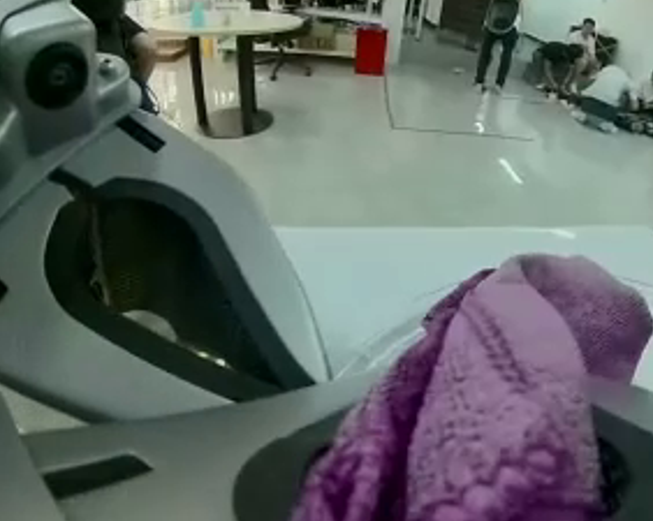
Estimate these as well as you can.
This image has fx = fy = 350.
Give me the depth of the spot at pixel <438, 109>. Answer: 2.98 metres.
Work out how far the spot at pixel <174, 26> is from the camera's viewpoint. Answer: 2.00 metres.
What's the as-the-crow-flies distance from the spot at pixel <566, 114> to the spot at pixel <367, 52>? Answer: 2.44 metres.
